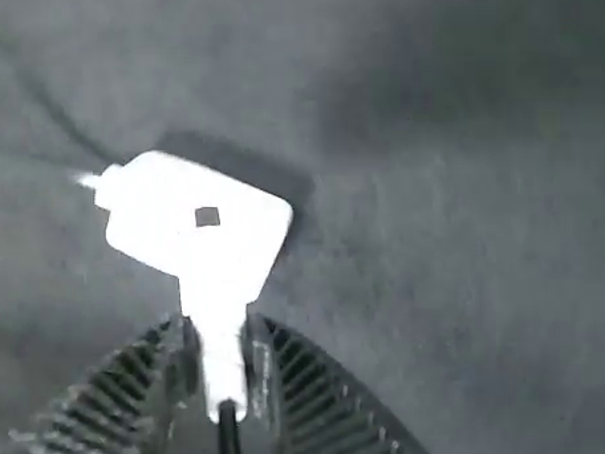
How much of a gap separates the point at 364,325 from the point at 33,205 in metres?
0.121

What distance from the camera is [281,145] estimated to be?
0.604ft

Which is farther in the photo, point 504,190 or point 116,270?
point 116,270

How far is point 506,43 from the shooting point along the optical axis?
16.7 cm

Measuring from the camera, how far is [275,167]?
7.35 inches

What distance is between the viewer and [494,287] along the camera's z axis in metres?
0.189

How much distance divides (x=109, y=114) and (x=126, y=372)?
10.7 centimetres

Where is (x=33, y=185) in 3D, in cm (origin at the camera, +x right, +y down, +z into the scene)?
(-9.2, -1.4, 20.1)

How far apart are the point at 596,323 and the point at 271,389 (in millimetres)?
122

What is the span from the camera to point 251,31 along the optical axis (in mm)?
175

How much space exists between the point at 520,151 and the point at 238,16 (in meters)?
0.088

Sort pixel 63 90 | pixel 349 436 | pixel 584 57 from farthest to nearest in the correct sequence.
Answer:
1. pixel 63 90
2. pixel 584 57
3. pixel 349 436

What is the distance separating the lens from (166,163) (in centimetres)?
18.2

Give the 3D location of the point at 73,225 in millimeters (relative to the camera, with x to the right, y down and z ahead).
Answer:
(-79, -1, 204)

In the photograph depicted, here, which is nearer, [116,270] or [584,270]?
[584,270]

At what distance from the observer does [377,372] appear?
20.4 centimetres

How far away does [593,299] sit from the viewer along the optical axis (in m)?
0.185
